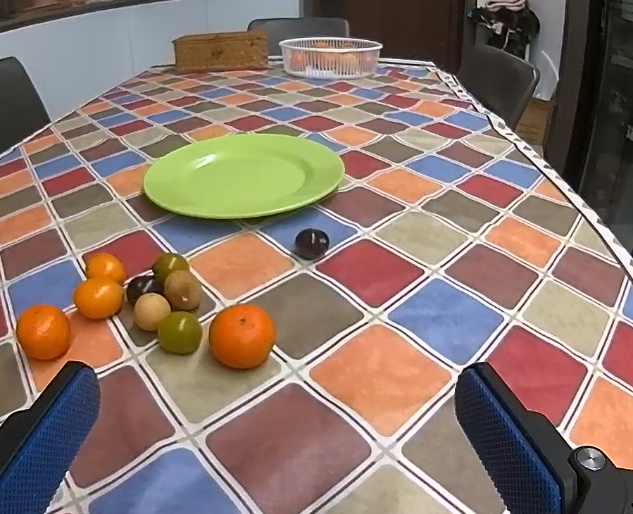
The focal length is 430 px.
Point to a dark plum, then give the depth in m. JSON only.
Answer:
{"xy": [145, 289], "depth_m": 0.292}

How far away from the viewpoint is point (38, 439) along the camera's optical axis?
7.0 centimetres

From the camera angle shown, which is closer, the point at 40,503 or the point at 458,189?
the point at 40,503

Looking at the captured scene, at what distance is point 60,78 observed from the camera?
1.37m

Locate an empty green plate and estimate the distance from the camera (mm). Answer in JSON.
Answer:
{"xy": [243, 174], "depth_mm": 486}

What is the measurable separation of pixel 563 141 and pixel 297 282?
2027 mm

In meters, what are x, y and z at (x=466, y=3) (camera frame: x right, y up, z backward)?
(0.886, 1.414, -2.063)

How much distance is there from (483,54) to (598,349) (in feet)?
2.76

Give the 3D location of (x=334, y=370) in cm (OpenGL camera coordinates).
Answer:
(1.2, -7.1, -26.5)

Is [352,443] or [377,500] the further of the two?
[352,443]

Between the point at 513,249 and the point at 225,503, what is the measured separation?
0.32 meters

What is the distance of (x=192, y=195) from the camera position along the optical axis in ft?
1.46

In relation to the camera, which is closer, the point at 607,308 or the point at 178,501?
the point at 178,501

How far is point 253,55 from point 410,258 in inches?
35.64

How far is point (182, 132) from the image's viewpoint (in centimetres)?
63.6

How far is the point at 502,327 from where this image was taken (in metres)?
0.30

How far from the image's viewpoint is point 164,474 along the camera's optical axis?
7.77 inches

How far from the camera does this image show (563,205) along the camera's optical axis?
454mm

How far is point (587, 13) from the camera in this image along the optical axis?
1437 mm
